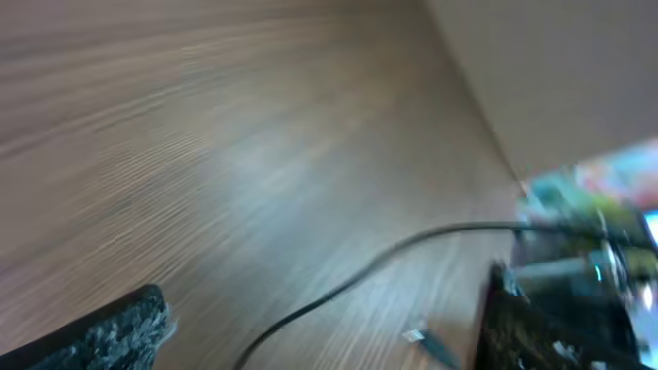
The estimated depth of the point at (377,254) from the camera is 367 millimeters.
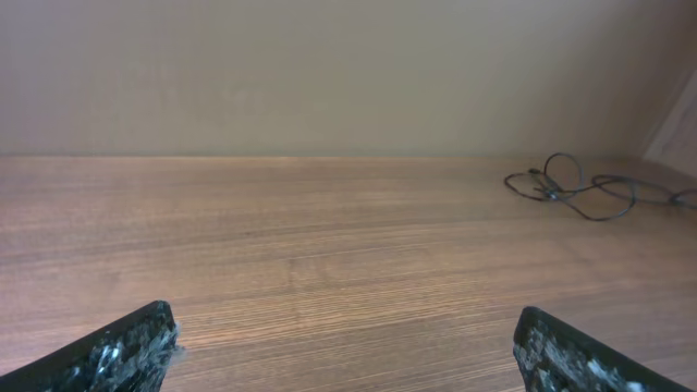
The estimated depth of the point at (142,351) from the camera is 81 millimeters.
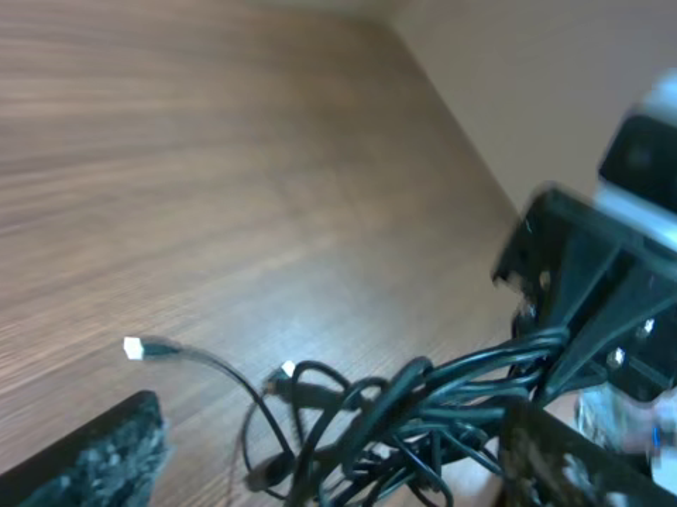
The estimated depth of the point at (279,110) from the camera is 599 millimeters.
